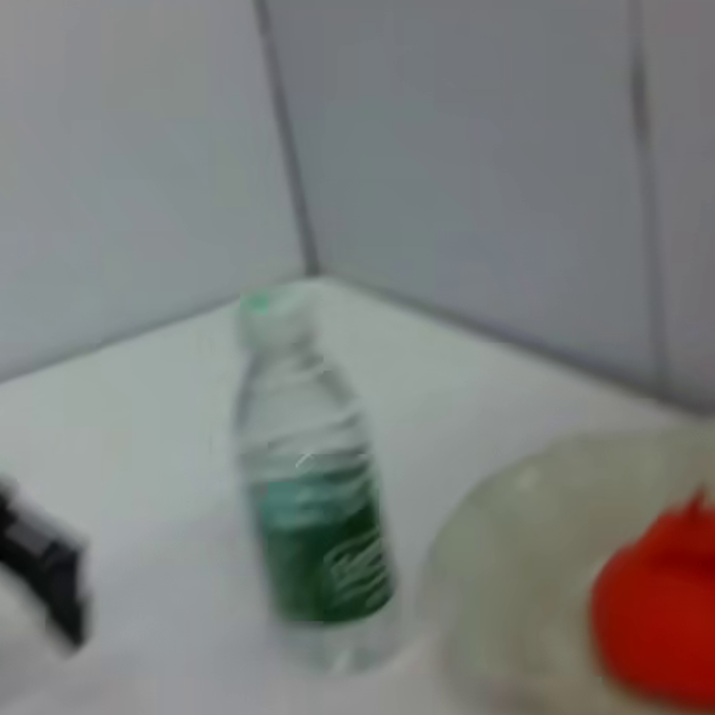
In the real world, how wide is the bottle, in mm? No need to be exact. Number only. 56
